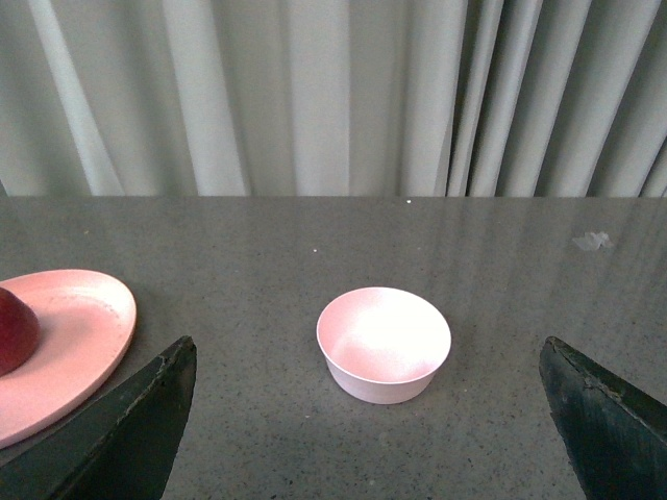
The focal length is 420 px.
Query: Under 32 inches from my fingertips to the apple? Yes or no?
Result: yes
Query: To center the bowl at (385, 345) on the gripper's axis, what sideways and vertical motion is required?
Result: right by 1.7 inches and down by 8.7 inches
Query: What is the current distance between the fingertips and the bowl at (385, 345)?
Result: approx. 13.1 inches
